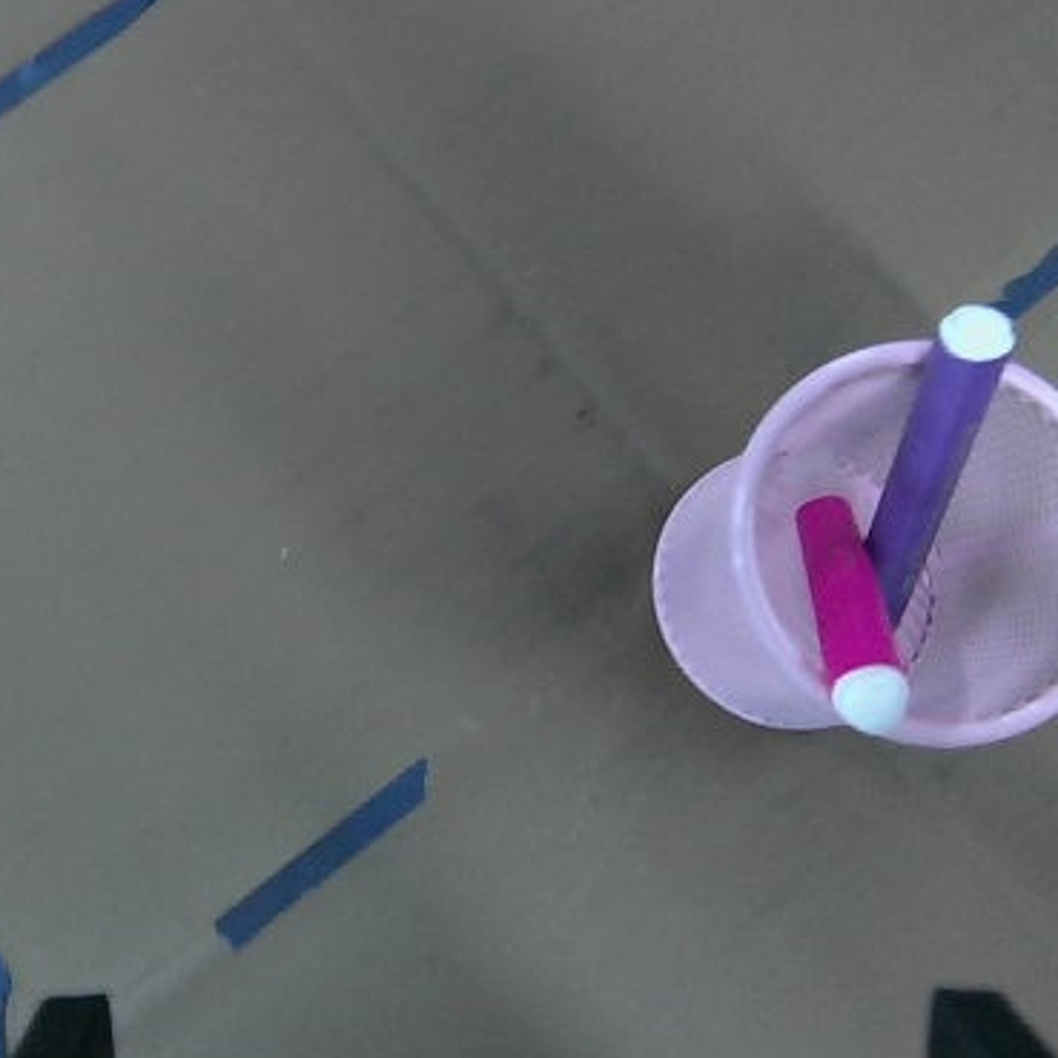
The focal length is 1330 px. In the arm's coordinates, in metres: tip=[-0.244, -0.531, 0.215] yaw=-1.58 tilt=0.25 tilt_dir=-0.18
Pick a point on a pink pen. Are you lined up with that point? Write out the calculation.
Pink pen: at (864, 675)
Going straight down, the gripper lands at: (435, 836)
Gap right in the picture: about 0.086 m
Gap up in the picture: about 0.042 m
Picture right, in the arm's axes = (cos(yaw), sin(yaw)) = (cos(-1.58), sin(-1.58)) = (-0.009, -1.000)
Picture up, in the arm's axes = (-sin(yaw), cos(yaw)) = (1.000, -0.009)
Move = gap right * picture right + gap up * picture up = 0.086 * (-0.009, -1.000) + 0.042 * (1.000, -0.009) = (0.041, -0.086) m
Target = tip + move = (-0.244, -0.531) + (0.041, -0.086) = (-0.203, -0.617) m
Distance to move = sqrt(0.041^2 + (-0.086)^2) = 0.095 m
Lined up (within 0.02 m)? 0.095 >= 0.02, so no
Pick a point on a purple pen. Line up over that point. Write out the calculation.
Purple pen: at (967, 359)
Going straight down, the gripper lands at: (435, 836)
Gap right in the picture: about 0.091 m
Gap up in the picture: about 0.098 m
Picture right, in the arm's axes = (cos(yaw), sin(yaw)) = (cos(-1.58), sin(-1.58)) = (-0.009, -1.000)
Picture up, in the arm's axes = (-sin(yaw), cos(yaw)) = (1.000, -0.009)
Move = gap right * picture right + gap up * picture up = 0.091 * (-0.009, -1.000) + 0.098 * (1.000, -0.009) = (0.097, -0.092) m
Target = tip + move = (-0.244, -0.531) + (0.097, -0.092) = (-0.147, -0.623) m
Distance to move = sqrt(0.097^2 + (-0.092)^2) = 0.134 m
Lined up before the move (within 0.02 m)? 0.134 >= 0.02, so no
